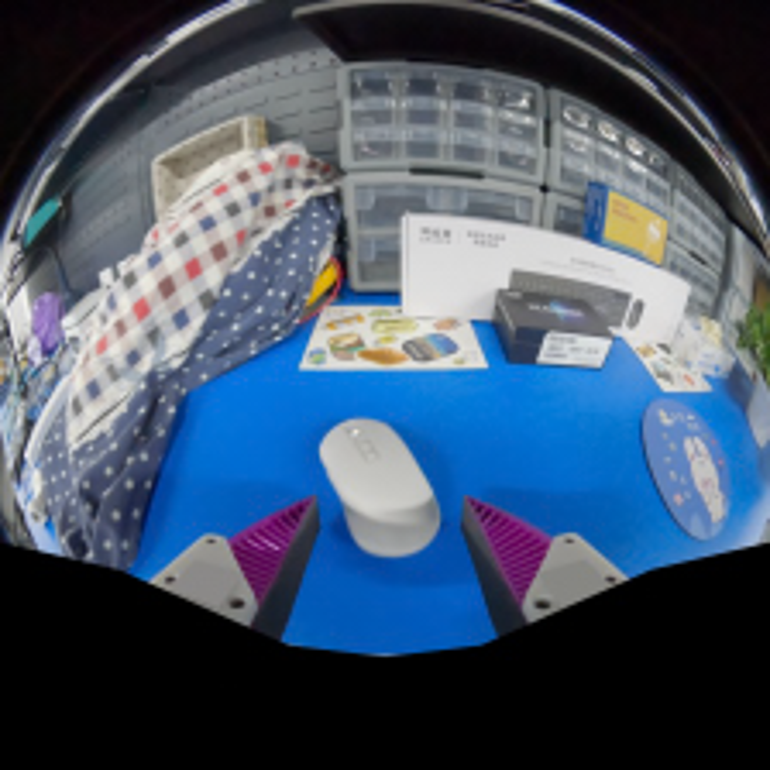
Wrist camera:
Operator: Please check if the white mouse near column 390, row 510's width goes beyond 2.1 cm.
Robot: yep
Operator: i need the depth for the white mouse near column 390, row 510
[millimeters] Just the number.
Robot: 178
